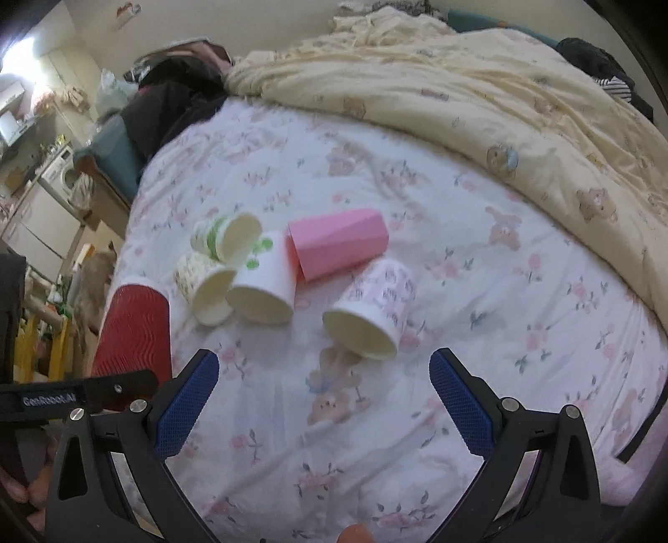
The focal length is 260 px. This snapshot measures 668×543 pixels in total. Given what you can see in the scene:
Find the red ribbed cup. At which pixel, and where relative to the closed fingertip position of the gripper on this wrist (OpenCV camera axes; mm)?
[134,330], offset (-160, 8, 41)

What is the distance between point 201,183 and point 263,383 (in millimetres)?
396

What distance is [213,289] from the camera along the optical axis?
0.26 meters

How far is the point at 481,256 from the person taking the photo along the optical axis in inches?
9.68

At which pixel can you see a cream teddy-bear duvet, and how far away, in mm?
[480,105], 312 mm

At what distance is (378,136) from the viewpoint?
38.5cm

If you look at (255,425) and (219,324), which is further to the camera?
(219,324)

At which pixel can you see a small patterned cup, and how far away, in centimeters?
(203,288), 24.3 centimeters

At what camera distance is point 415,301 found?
0.25 meters

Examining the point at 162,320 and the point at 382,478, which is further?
the point at 162,320

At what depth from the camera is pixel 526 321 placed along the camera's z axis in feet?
0.64

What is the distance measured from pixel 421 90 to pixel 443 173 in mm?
184

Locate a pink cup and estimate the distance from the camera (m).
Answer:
(338, 242), 0.248 m

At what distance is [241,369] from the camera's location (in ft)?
0.83

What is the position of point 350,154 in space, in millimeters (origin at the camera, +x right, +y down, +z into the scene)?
(44, -205, 391)

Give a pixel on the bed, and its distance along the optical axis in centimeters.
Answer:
[501, 334], 20.1 centimeters

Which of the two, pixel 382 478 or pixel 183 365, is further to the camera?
pixel 183 365

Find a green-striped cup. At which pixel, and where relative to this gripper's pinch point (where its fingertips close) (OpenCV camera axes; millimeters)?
[226,236], offset (-111, -83, 145)

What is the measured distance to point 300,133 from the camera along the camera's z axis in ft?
1.51

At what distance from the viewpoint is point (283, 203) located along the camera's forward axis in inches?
14.49

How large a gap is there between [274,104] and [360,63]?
0.27 meters

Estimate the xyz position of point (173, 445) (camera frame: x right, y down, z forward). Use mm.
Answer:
(-50, 56, 62)

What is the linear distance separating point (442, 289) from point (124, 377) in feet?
0.95
